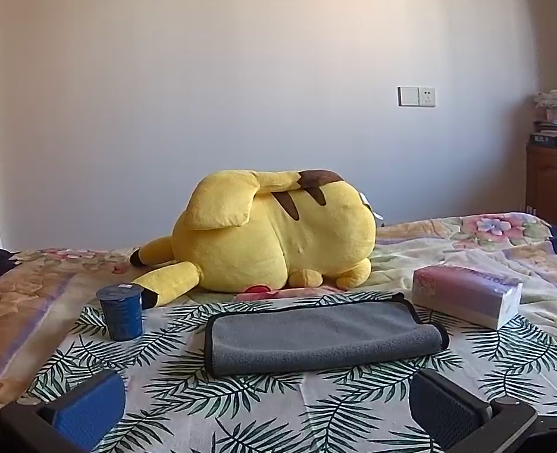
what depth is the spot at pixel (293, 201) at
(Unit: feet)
2.7 ft
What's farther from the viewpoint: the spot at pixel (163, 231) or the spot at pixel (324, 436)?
The spot at pixel (163, 231)
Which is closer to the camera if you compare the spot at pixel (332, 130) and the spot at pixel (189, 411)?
The spot at pixel (189, 411)
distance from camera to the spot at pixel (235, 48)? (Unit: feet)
5.6 ft
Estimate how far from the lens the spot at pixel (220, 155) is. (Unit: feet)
5.9 ft
